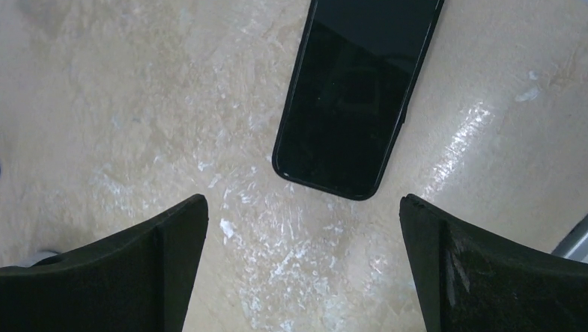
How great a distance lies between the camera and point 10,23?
24.9 cm

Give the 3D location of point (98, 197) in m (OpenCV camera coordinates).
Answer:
(-0.160, 0.026, 0.272)

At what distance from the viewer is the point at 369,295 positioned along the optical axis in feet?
0.811

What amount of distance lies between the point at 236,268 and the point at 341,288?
0.279 feet

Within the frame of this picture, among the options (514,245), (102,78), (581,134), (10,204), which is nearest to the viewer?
(514,245)

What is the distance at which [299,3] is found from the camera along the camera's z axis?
0.208 meters

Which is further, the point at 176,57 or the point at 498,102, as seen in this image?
the point at 176,57

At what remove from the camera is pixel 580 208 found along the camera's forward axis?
8.05 inches

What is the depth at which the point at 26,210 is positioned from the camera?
289 millimetres

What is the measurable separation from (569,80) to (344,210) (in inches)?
6.39

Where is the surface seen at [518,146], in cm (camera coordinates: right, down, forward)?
(14.5, -1.3, 20.3)

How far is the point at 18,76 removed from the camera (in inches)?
10.18

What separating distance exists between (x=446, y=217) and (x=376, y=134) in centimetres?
10.4

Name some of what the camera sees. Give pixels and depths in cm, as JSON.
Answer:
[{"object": "white sheen", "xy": [463, 144], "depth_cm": 20.9}]

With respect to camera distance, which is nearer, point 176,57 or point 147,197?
point 176,57

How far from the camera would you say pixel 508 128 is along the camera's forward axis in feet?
0.660

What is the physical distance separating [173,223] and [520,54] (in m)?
0.214

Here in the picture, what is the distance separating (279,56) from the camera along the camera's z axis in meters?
0.218
